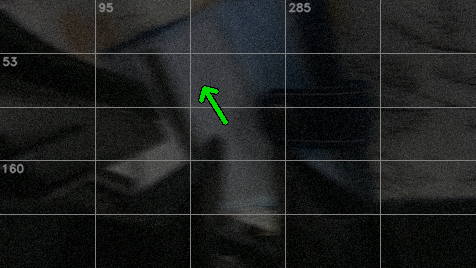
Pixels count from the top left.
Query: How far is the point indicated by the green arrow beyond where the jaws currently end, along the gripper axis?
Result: 23 mm
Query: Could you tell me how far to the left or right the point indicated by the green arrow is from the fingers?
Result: left 20 mm
